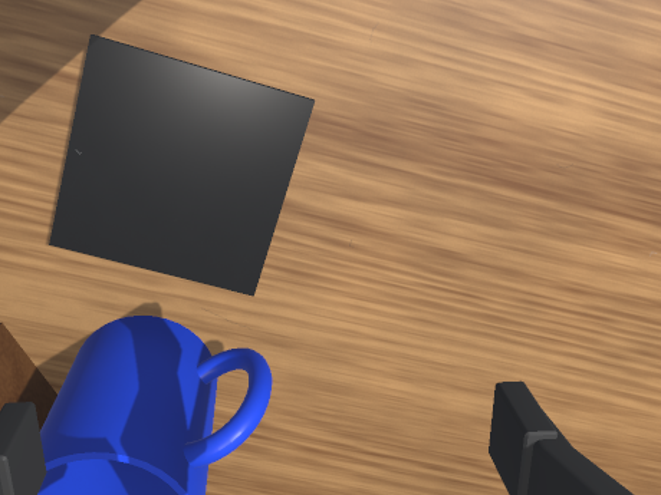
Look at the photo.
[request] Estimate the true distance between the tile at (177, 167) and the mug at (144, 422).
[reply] 112 millimetres
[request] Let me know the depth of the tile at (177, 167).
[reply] 299 millimetres
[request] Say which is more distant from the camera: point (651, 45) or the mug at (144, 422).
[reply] Point (651, 45)
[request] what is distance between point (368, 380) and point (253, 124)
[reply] 151 millimetres
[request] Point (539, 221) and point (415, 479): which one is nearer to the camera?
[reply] Point (539, 221)
